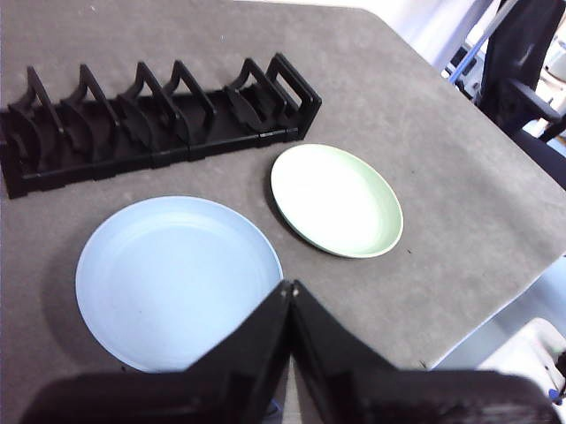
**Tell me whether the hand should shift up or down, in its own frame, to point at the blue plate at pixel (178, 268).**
down

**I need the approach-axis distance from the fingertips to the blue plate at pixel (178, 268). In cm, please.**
25.7 cm

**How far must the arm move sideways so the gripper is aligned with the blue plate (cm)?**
11.6 cm left

